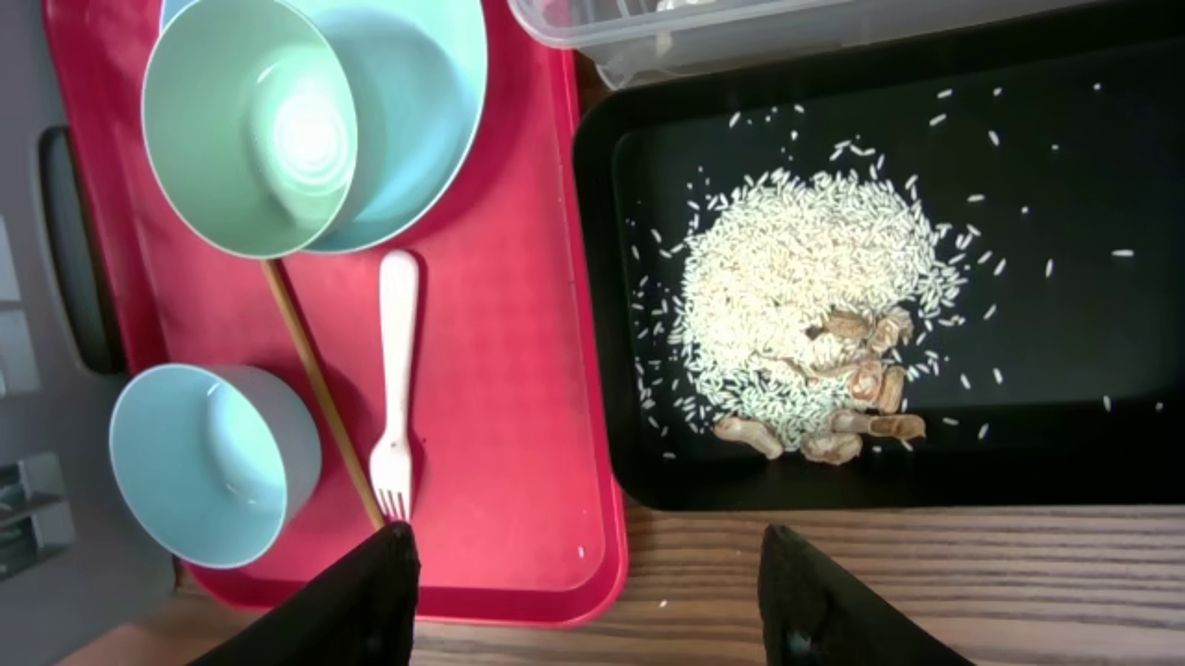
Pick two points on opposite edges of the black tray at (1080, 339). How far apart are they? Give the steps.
Actual size ≈ 18.8 cm
Opposite edges: (878, 47), (886, 506)
Apparent size = √((886 - 878)² + (506 - 47)²) = 459 px
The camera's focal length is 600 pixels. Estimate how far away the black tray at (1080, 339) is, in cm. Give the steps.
Depth = focal length · actual size / apparent size = 600 · 18.8 / 459 = 24.6 cm
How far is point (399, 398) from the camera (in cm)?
33.5
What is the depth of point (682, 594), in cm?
32.1
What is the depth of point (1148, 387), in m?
0.254
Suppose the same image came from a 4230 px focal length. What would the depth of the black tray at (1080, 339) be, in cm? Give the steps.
Depth = focal length · actual size / apparent size = 4230 · 18.8 / 459 = 173.3 cm
